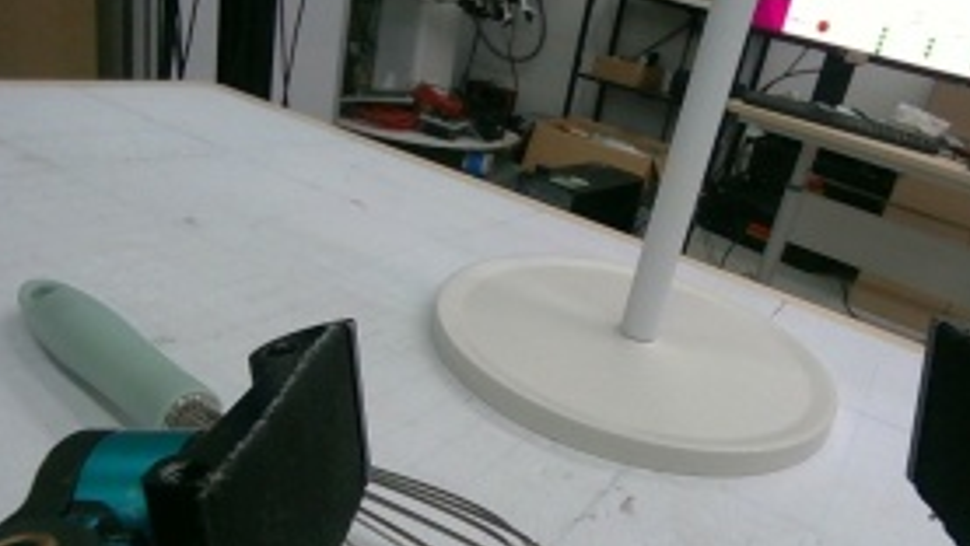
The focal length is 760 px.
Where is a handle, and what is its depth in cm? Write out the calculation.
Pixel: (89, 337)
Edge pixels: (91, 383), (136, 329)
Span in pixels = √((136 - 91)² + (383 - 329)²) = 70 px
Physical span ≈ 2.3 cm
Distance from the camera = focal length · physical span / span in pixels = 760 · 2.3 / 70 = 25.0 cm
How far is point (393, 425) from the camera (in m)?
0.30
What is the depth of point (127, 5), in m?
2.04
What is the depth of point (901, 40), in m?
1.71
